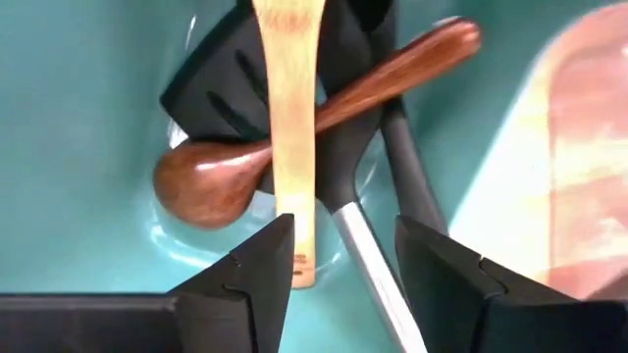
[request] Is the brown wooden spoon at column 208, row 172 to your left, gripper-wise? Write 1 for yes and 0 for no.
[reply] 1
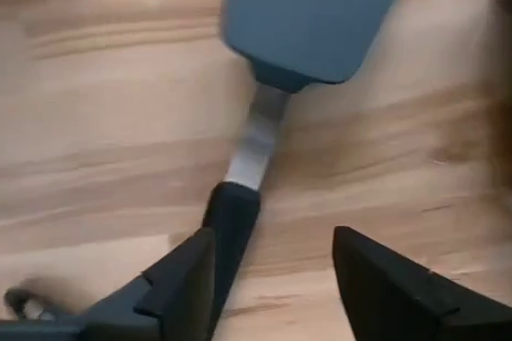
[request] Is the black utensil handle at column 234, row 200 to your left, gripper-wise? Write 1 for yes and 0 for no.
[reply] 1
